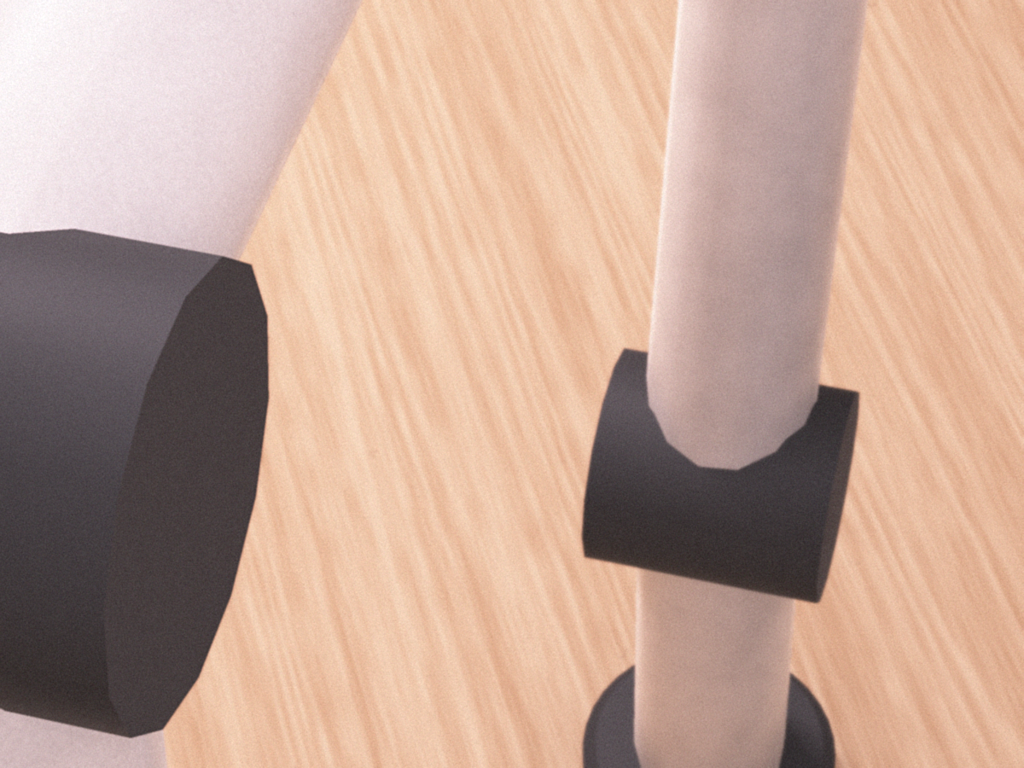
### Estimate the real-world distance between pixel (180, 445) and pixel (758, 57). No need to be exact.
~388 millimeters

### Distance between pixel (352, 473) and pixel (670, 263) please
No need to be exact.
~289 millimeters

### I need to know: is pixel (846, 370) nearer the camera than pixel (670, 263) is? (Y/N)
N

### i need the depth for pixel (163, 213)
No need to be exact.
~367 millimeters

